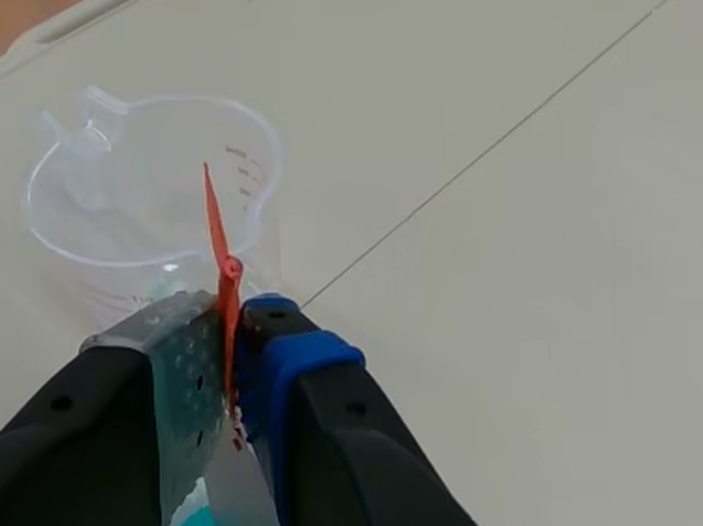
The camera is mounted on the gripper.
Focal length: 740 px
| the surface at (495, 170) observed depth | 15.4 inches |
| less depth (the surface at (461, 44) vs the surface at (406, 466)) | the surface at (406, 466) |
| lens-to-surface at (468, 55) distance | 17.7 inches |
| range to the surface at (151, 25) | 18.6 inches |
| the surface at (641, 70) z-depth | 17.3 inches |
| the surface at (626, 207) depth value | 14.8 inches |
